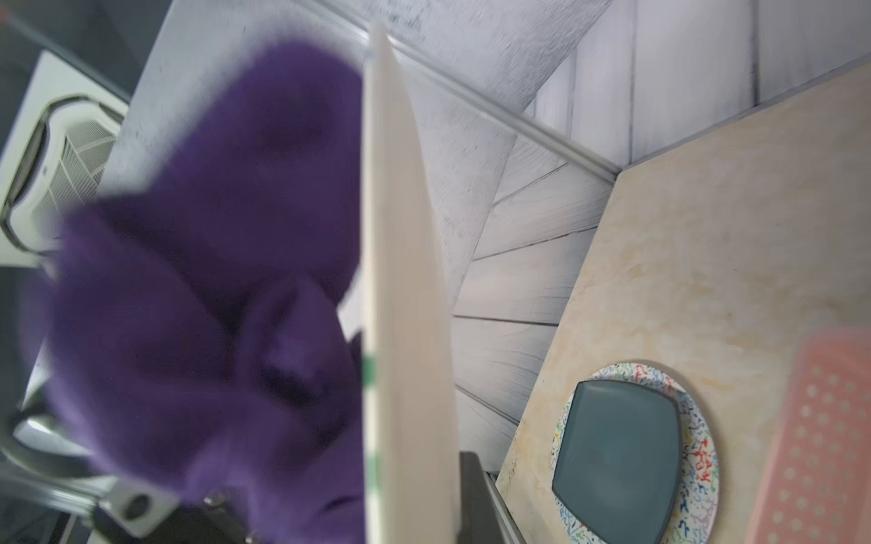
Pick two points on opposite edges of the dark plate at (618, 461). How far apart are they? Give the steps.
Actual size ≈ 16.9 cm
Edges: (560, 449), (679, 477)
Size in pixels = √((679 - 560)² + (477 - 449)²) = 122 px
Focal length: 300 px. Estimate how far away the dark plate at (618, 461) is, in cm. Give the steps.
Depth = focal length · actual size / size in pixels = 300 · 16.9 / 122 = 41.6 cm
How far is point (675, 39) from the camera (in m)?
0.403
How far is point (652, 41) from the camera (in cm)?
41.8
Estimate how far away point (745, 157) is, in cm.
40.7
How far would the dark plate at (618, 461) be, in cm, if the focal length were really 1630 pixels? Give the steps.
Depth = focal length · actual size / size in pixels = 1630 · 16.9 / 122 = 225.8 cm
